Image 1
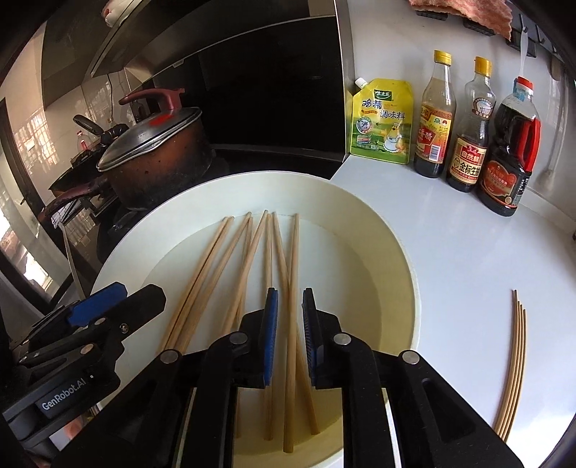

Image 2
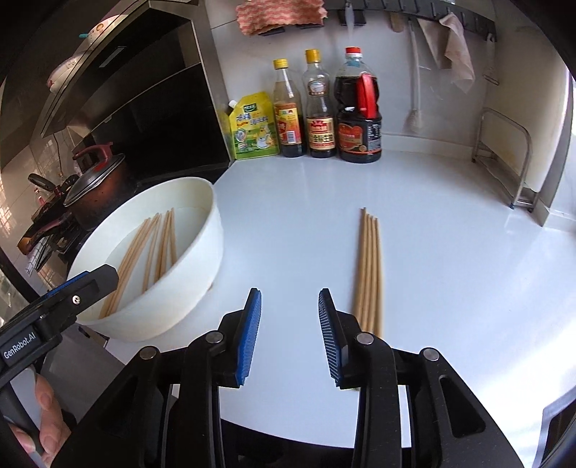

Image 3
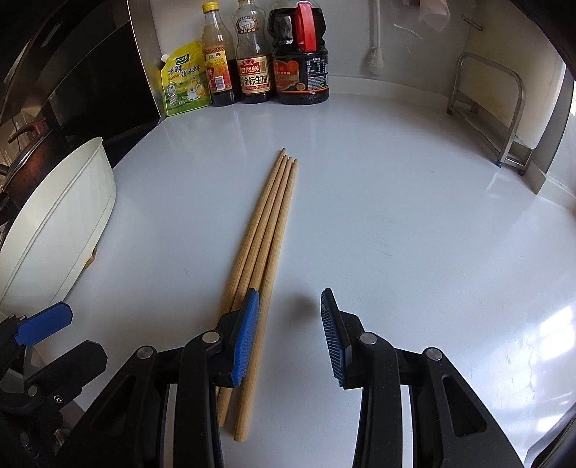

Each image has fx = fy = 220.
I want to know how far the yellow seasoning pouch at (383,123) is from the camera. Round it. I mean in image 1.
By my estimate, the yellow seasoning pouch at (383,123) is 0.36 m from the camera.
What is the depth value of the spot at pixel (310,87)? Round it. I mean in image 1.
The z-distance from the camera to the spot at pixel (310,87) is 0.33 m.
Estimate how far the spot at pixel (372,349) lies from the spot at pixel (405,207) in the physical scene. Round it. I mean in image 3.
As the crow flies, the spot at pixel (405,207) to the spot at pixel (372,349) is 0.15 m.
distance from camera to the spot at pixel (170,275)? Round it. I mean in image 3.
The range from the camera to the spot at pixel (170,275) is 0.15 m.
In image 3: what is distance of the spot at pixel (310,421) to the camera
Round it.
The depth of the spot at pixel (310,421) is 0.09 m.
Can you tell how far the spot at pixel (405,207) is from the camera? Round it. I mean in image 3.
The spot at pixel (405,207) sits 0.17 m from the camera.
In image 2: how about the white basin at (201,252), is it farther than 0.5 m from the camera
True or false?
False.
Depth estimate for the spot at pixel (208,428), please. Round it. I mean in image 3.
From the lens, the spot at pixel (208,428) is about 0.04 m away.
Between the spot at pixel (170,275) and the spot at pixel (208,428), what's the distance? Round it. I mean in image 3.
The Euclidean distance from the spot at pixel (170,275) to the spot at pixel (208,428) measures 0.14 m.
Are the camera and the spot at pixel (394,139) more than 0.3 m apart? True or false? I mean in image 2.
True.
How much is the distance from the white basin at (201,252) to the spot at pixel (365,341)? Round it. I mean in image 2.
The distance separating the white basin at (201,252) and the spot at pixel (365,341) is roughly 0.19 m.
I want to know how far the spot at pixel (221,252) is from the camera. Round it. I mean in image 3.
The distance from the camera to the spot at pixel (221,252) is 0.16 m.
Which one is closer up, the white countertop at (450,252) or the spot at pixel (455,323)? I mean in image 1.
Of the white countertop at (450,252) and the spot at pixel (455,323), the shallower in depth is the spot at pixel (455,323).
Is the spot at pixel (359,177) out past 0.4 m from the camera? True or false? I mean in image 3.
False.
